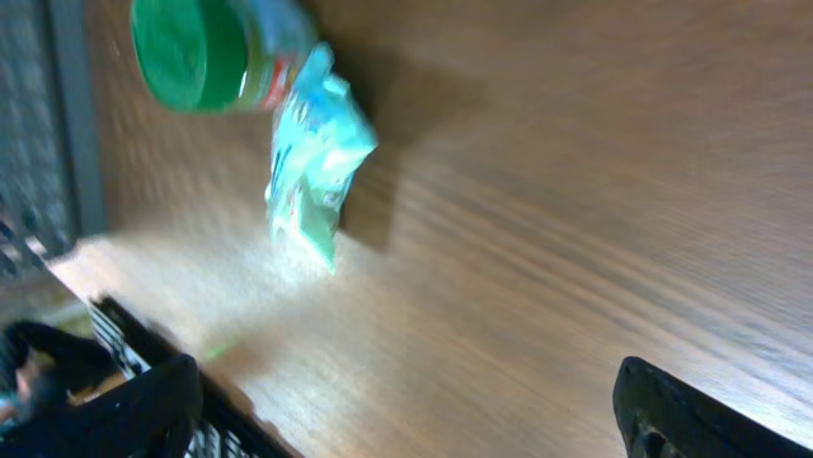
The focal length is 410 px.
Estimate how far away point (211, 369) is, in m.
0.471
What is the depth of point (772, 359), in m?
0.177
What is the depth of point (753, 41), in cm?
15.5
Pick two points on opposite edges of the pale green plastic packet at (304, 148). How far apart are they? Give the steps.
True size ~ 5.5 cm
Opposite edges: (274, 138), (357, 166)
Size in pixels = sqrt((357 - 274)**2 + (166 - 138)**2) = 88 px
